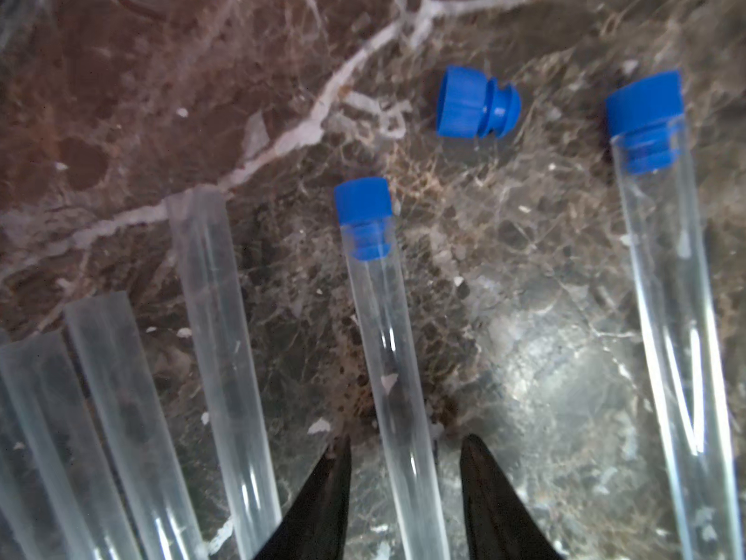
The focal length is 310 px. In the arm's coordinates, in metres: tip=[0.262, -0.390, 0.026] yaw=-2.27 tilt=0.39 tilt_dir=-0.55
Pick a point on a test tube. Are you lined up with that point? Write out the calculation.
Test tube: at (392, 368)
Going straight down, the gripper lands at: (402, 431)
Error right in the image ≈ -0.004 m
Error up in the image ≈ 0.020 m
Image right, in the arm's axes = (cos(yaw), sin(yaw)) = (cos(-2.27), sin(-2.27)) = (-0.644, -0.765)
Image up, in the arm's axes = (-sin(yaw), cos(yaw)) = (0.765, -0.644)
Move = error right · image right + error up · image up = -0.004 · (-0.644, -0.765) + 0.020 · (0.765, -0.644) = (0.018, -0.010) m
Goal = tip + move = (0.262, -0.390) + (0.018, -0.010) = (0.280, -0.400) m
Distance to move = √(0.018² + (-0.010)²) = 0.021 m
Lined up (within 0.02 m)? 0.021 ≥ 0.02, so no
